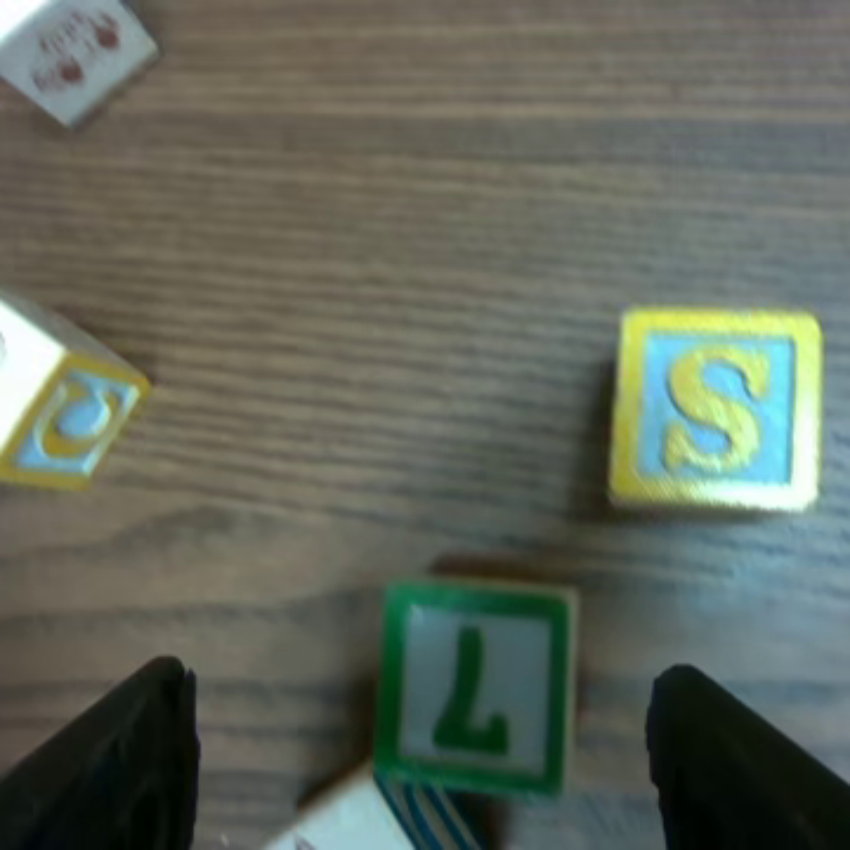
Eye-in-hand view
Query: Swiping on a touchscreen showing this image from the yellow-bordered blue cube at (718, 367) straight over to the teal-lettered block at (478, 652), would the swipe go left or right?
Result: left
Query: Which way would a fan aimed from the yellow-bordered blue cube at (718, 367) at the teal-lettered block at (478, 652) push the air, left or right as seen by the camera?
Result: left
